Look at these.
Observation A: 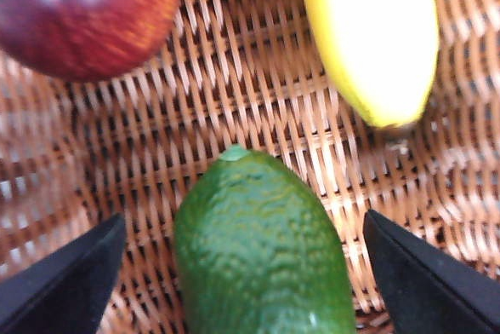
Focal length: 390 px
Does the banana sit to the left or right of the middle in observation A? right
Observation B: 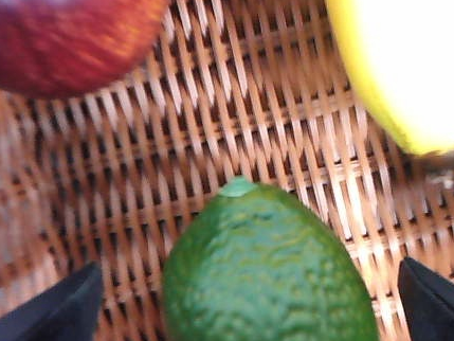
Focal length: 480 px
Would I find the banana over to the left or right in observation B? right
